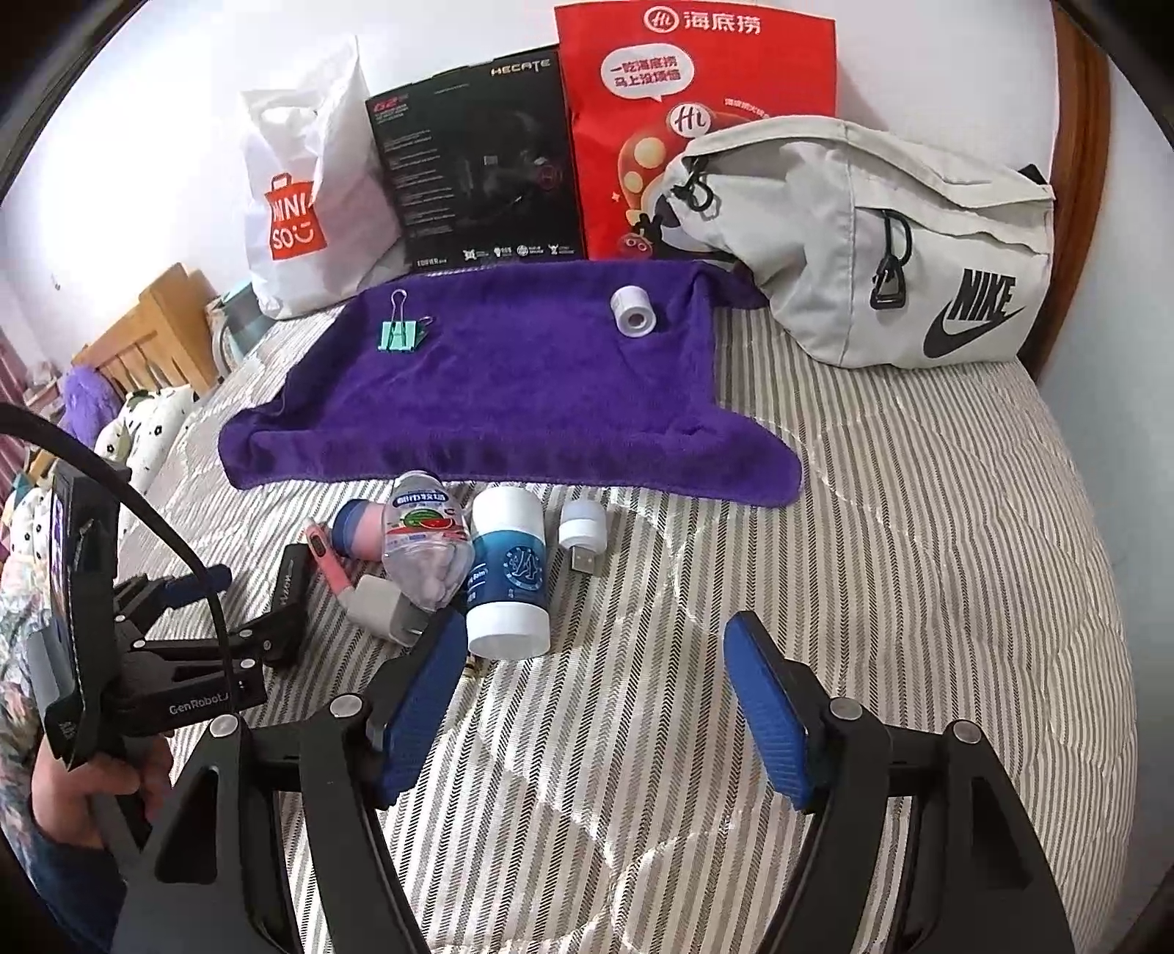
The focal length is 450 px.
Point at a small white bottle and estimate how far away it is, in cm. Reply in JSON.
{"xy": [507, 621], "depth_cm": 17.2}
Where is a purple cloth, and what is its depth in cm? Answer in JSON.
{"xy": [523, 382], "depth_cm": 30.1}
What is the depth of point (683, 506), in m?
0.23
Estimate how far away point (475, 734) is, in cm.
17.3
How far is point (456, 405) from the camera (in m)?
0.30
